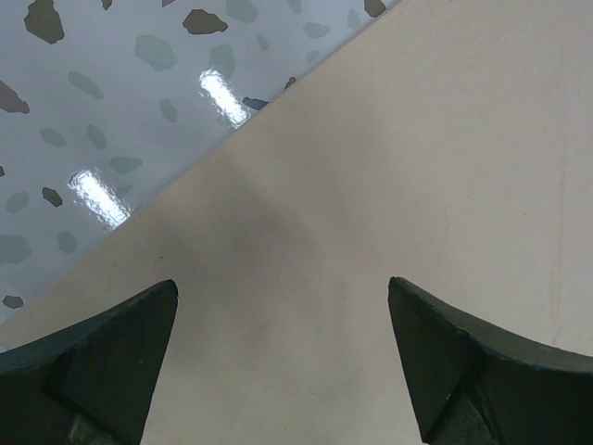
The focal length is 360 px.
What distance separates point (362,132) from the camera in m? 0.200 meters
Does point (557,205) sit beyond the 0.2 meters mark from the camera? Yes
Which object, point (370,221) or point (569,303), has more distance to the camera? Point (569,303)
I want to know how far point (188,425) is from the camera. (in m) 0.195 meters
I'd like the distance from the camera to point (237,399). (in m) 0.200 meters
